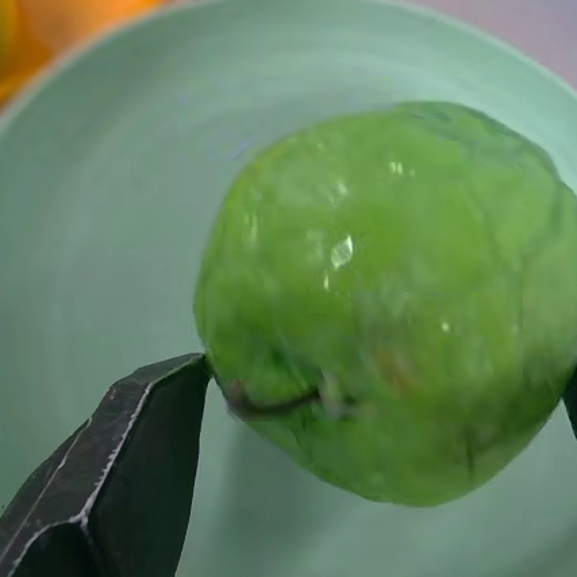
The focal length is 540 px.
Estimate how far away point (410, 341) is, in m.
0.073
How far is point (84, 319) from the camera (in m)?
0.120
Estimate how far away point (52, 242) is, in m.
0.119
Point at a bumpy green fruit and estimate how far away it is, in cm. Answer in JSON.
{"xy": [396, 280], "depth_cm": 7.3}
